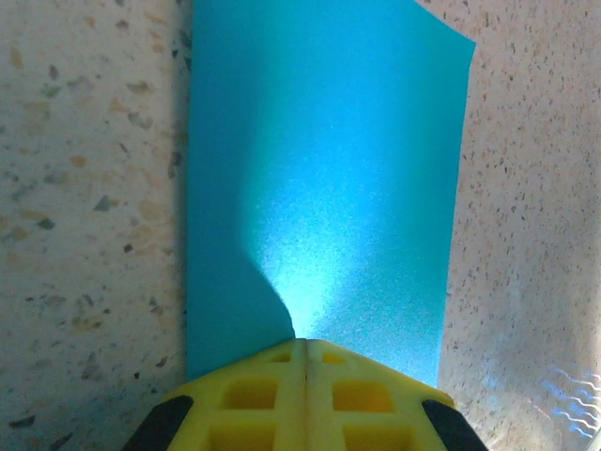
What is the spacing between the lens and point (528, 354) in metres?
0.200

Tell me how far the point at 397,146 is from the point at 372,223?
0.077ft

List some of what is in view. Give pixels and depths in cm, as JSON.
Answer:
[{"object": "speckled table", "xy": [84, 206], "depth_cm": 6.0}]

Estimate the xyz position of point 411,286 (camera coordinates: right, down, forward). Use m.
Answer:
(0.036, 0.020, 0.120)

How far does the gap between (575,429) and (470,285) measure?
0.250m

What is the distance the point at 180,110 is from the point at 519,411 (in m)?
0.238

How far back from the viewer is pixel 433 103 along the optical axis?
0.112m

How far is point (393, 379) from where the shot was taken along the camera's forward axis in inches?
2.77

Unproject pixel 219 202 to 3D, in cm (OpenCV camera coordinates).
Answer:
(-1.6, -0.5, 7.4)

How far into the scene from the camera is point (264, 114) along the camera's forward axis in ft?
0.254

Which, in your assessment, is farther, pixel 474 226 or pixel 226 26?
pixel 474 226

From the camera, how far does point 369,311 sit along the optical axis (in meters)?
0.108

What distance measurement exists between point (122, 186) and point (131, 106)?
0.045 feet

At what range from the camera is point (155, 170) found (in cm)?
6.6

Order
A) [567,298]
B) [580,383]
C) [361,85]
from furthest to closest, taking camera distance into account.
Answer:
[580,383], [567,298], [361,85]

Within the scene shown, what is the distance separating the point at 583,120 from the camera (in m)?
0.198

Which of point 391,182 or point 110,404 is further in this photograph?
point 391,182

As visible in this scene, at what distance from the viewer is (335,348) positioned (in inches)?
3.29
